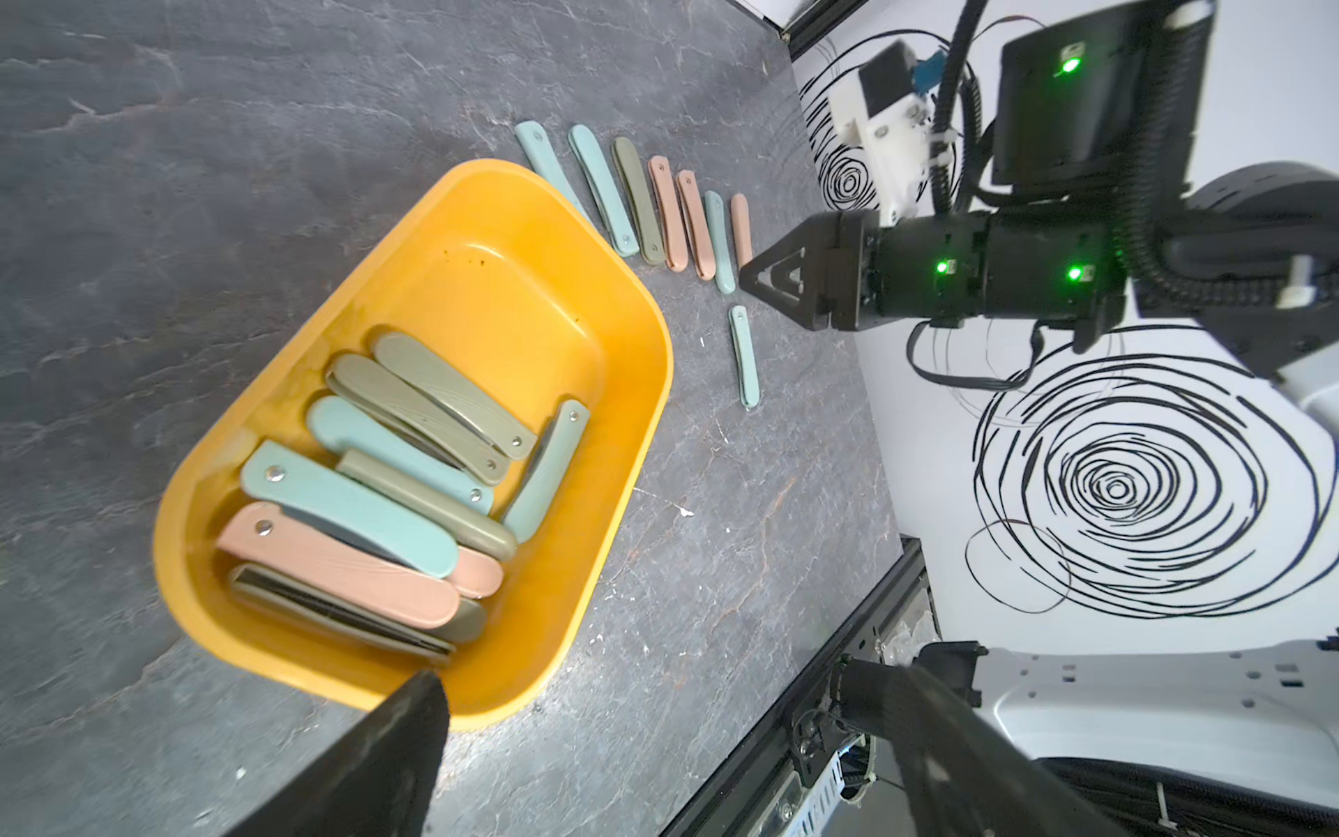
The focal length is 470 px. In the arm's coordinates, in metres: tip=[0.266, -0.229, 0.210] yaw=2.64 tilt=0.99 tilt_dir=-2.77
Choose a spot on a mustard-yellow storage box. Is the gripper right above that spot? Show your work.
Mustard-yellow storage box: at (501, 303)
Spot straight below the gripper: (401, 606)
Offset right in the image ≈ 0.046 m
Offset up in the image ≈ 0.169 m
Image right, in the arm's axes = (cos(yaw), sin(yaw)) = (cos(2.64), sin(2.64)) = (-0.877, 0.481)
Image up, in the arm's axes = (-sin(yaw), cos(yaw)) = (-0.481, -0.877)
Move = offset right × image right + offset up × image up = 0.046 × (-0.877, 0.481) + 0.169 × (-0.481, -0.877) = (-0.122, -0.126) m
Goal = tip + move = (0.266, -0.229) + (-0.122, -0.126) = (0.144, -0.355) m
Length of the move = √((-0.122)² + (-0.126)²) = 0.175 m
Lined up (within 0.02 m)? 0.175 ≥ 0.02, so no
